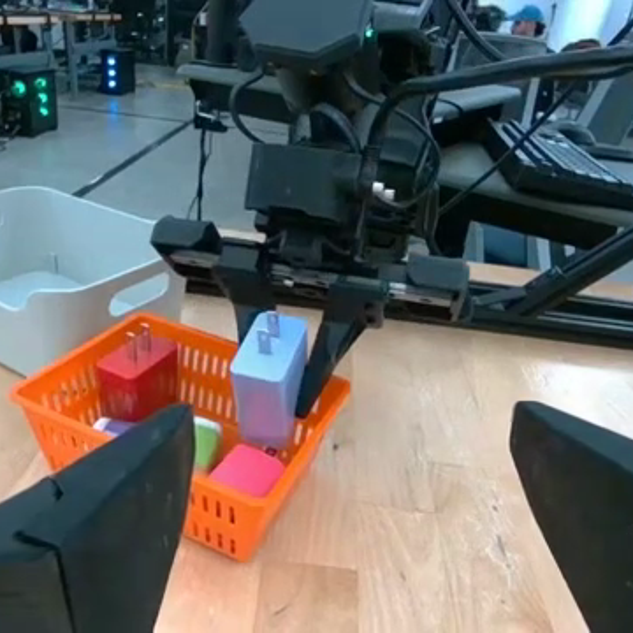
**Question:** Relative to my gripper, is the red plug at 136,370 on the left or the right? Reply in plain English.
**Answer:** In this image, the red plug at 136,370 sits on the gripper's left.

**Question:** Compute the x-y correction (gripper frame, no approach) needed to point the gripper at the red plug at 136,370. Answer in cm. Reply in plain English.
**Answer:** The sideways and vertical offset from the gripper's axis to the red plug at 136,370 is 10.3 centimetres to the left and 8.0 centimetres down.

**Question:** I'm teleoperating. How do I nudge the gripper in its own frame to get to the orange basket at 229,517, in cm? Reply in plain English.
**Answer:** In gripper coordinates, the offset from the fingertips to the orange basket at 229,517 is 4.3 centimetres to the left, 12.0 centimetres down and 12.1 centimetres forward.

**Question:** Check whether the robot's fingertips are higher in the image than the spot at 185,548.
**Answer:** Yes.

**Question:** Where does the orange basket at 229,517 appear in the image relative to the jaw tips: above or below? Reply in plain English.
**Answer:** In the image, the orange basket at 229,517 is below the jaw tips.

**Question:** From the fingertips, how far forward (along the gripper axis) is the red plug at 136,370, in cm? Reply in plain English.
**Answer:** Ignoring sideways offset, the red plug at 136,370 is ahead of the fingertips along the tool axis by 19.7 centimetres.

